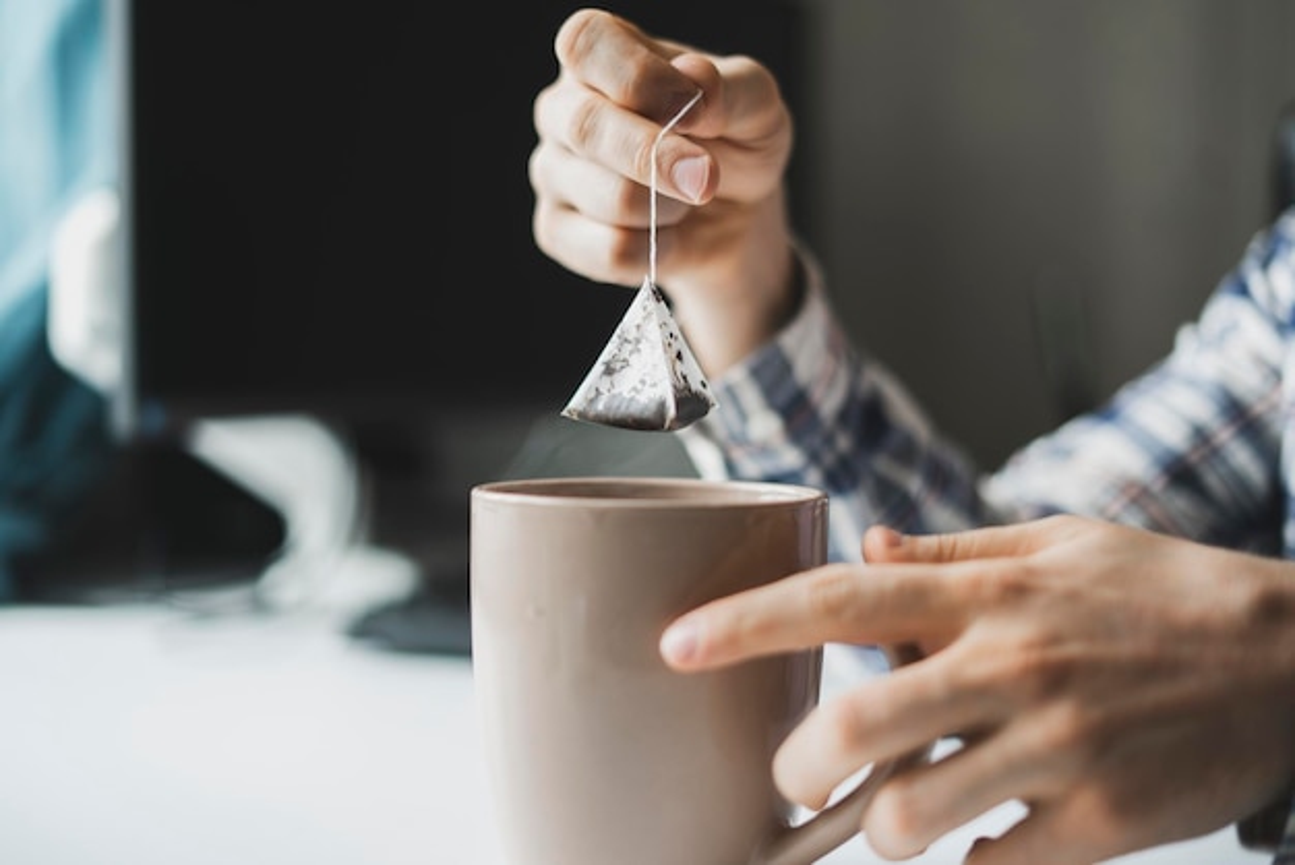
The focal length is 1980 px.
> The tea bag string located at (652, 185) width (millimetres)?
1
> How far does the camera sit from the mug rim located at (646, 483) (millimetres)?
489
> Measure longest side of the mug rim located at (646, 483). (in millimetres)
85
> Please compute the straight-line distance between the tea bag string located at (652, 185) and the mug rim located at (646, 483). (in millimetres)
79
